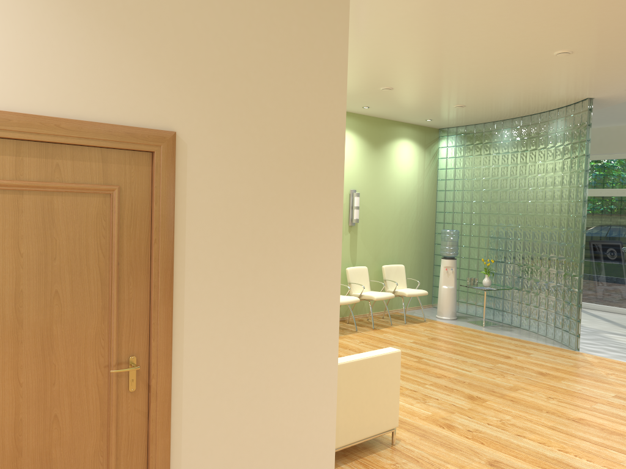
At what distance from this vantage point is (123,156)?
89.8 inches

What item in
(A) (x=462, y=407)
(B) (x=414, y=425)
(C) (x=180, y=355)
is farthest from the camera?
(A) (x=462, y=407)

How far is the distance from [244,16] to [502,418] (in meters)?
3.98

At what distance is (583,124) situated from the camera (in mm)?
7202

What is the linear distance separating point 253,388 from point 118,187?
1209 mm

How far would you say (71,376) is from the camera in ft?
7.21

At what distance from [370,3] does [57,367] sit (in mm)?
3304

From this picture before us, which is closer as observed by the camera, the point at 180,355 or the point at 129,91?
the point at 129,91

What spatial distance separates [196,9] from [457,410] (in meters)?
4.06

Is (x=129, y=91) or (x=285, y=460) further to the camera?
(x=285, y=460)

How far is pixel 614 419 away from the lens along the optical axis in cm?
484

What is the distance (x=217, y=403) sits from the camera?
8.64ft

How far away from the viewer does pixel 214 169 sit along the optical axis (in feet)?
8.36

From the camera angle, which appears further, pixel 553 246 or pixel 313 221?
pixel 553 246

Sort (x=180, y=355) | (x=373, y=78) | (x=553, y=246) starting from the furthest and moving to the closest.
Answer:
1. (x=553, y=246)
2. (x=373, y=78)
3. (x=180, y=355)

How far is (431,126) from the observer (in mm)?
9789

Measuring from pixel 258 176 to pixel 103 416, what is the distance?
1292 millimetres

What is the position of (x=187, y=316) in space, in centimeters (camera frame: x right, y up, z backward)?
(-58, -38, -250)

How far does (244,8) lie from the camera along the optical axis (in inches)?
102

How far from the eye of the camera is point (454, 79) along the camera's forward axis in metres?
6.32

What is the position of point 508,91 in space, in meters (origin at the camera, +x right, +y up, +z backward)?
(2.48, 1.81, -6.87)

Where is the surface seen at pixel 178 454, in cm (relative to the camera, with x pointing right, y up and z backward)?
(-62, -102, -251)

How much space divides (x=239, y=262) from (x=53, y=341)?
89 centimetres
